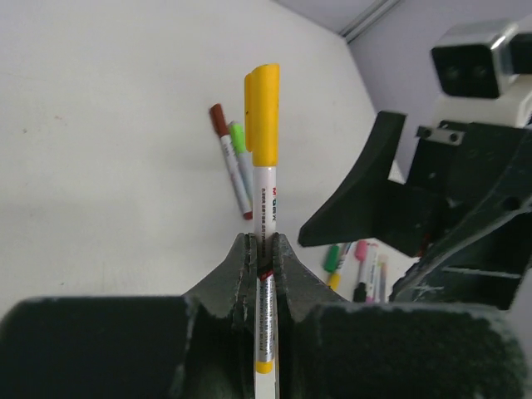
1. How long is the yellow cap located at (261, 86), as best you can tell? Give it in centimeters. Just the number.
4.0
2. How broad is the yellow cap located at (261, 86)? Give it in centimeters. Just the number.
1.3
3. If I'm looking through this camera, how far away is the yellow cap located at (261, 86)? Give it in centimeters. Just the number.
13.3
